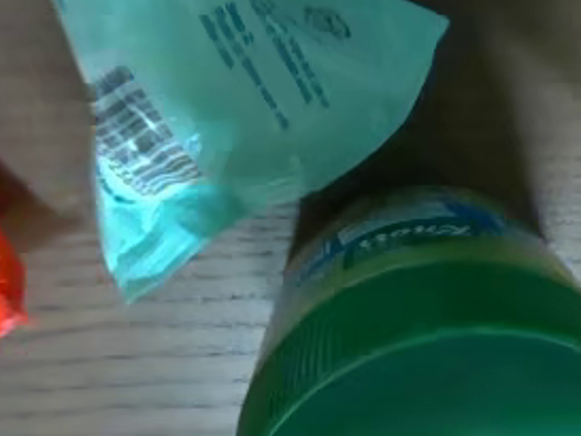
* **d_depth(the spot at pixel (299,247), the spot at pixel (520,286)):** 0.073 meters
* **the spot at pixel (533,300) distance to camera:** 0.088 meters
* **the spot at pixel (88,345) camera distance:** 0.176 meters
